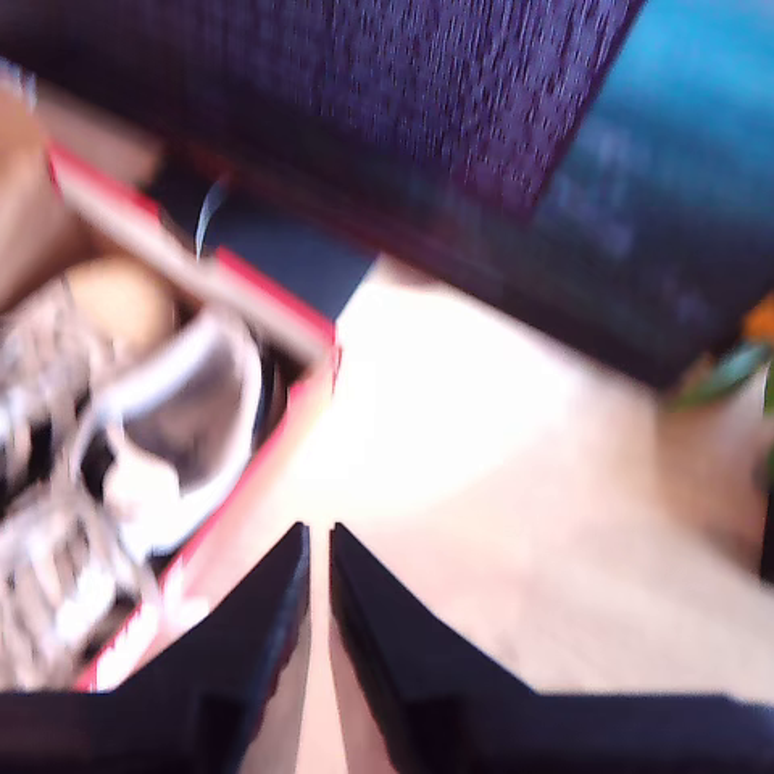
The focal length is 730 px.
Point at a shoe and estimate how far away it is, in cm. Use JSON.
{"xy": [158, 450], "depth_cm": 39.3}
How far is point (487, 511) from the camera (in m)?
0.47
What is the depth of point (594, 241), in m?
0.33
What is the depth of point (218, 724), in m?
0.06
